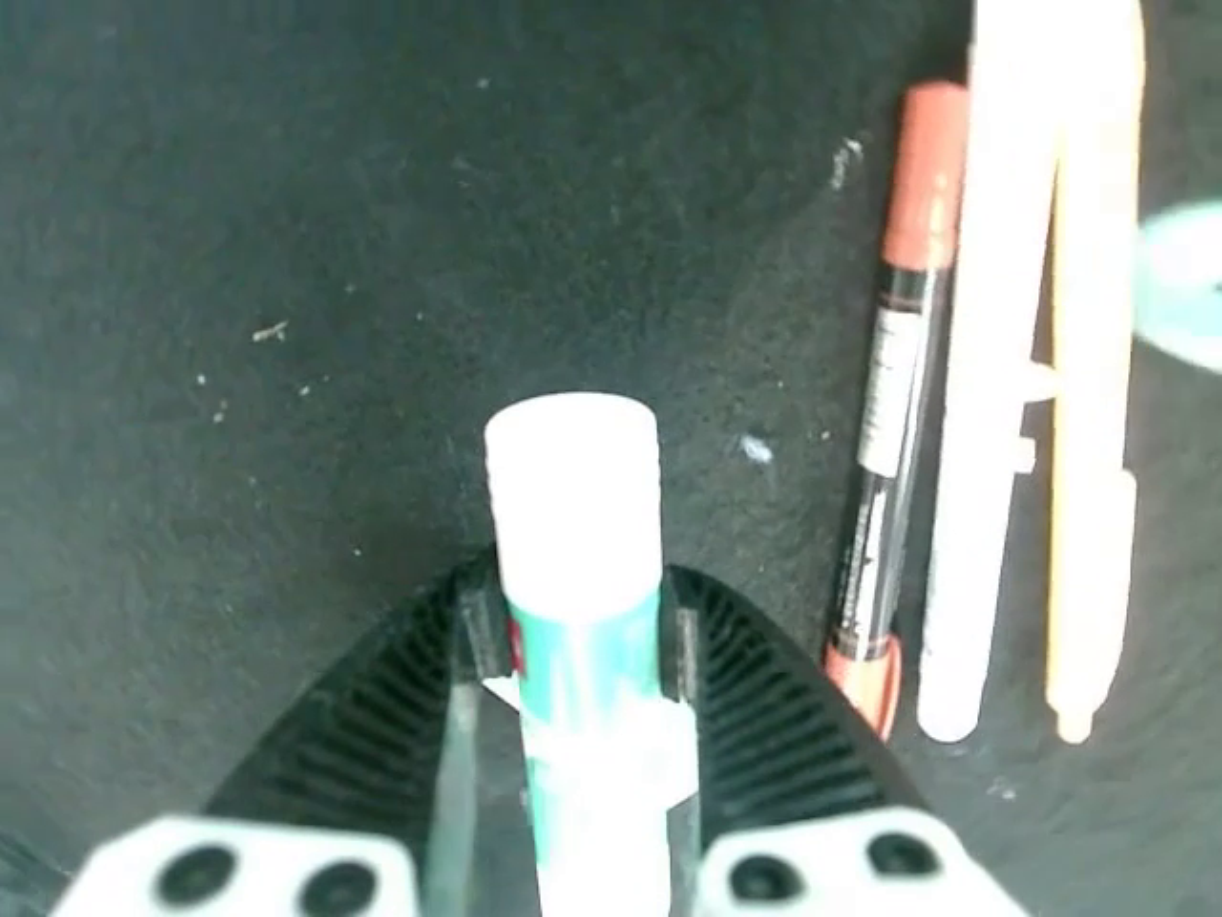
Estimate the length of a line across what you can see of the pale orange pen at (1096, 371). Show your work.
True span ≈ 1.2 cm
Opposite edges: (1054, 371), (1129, 371)
Span in the image = 1129 - 1054 = 75 px
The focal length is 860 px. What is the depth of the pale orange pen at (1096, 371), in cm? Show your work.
Distance = focal length * true span / span in the image = 860 * 1.2 / 75 = 13.8 cm
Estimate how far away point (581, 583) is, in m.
0.12
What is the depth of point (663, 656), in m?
0.13
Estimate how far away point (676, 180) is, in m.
0.14
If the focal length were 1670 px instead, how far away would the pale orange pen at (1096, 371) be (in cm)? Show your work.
Distance = focal length * true span / span in the image = 1670 * 1.2 / 75 = 26.7 cm
